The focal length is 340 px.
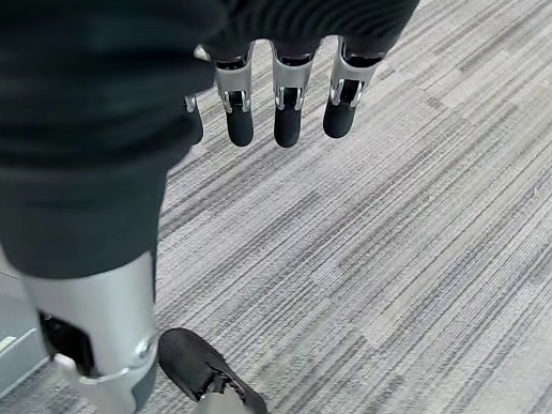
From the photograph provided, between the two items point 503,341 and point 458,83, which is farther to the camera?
point 458,83

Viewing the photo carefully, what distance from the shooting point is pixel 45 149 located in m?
0.048

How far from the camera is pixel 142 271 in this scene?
7.6 cm

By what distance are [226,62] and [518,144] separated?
2.349 ft

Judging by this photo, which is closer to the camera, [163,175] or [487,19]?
[163,175]

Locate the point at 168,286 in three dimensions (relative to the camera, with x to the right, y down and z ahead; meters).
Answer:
(-0.167, 0.123, 0.509)

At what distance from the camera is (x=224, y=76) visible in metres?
0.156

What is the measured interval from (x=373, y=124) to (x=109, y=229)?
26.58 inches

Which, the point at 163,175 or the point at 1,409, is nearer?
the point at 163,175

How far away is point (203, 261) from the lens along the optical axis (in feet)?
1.740

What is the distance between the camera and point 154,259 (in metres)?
0.080

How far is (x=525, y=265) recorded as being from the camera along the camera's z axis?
0.568m

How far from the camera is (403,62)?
75.5 cm

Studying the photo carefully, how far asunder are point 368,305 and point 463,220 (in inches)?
9.13

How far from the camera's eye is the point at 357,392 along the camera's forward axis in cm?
47.1

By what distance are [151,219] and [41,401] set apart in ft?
1.724

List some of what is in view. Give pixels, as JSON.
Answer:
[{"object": "grey striped carpet", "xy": [445, 265]}]

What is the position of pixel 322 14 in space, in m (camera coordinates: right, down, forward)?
(0.010, -0.043, 0.077)
